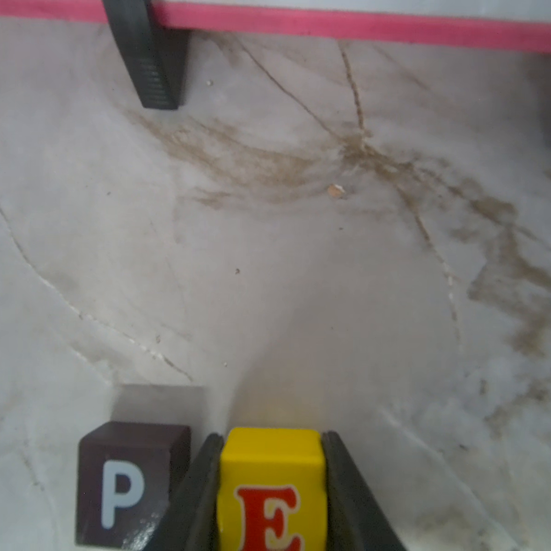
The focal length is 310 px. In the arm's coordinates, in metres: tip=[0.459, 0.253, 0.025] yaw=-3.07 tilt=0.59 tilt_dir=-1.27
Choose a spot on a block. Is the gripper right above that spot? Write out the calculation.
Block: pixel (272, 506)
Going straight down, the gripper lands at: (275, 450)
Gap right in the image ≈ 0.002 m
Gap up in the image ≈ -0.006 m
Image right, in the arm's axes = (cos(yaw), sin(yaw)) = (cos(-3.07), sin(-3.07)) = (-0.997, -0.072)
Image up, in the arm's axes = (-sin(yaw), cos(yaw)) = (0.072, -0.997)
Move = gap right × image right + gap up × image up = 0.002 × (-0.997, -0.072) + (-0.006) × (0.072, -0.997) = (-0.002, 0.006) m
New position = tip + move = (0.459, 0.253) + (-0.002, 0.006) = (0.457, 0.259) m
Distance to move = √((-0.002)² + 0.006²) = 0.006 m
Lined up (within 0.02 m)? 0.006 < 0.02, so yes
